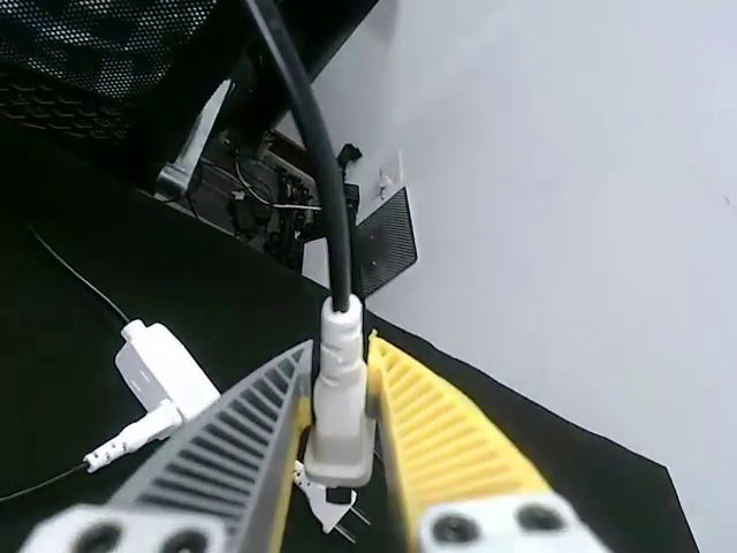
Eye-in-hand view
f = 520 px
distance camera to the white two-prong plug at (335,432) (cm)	11.7
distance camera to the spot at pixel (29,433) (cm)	21.7
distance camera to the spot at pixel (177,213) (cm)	34.1
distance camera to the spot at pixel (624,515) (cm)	51.5
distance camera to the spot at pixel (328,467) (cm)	12.0
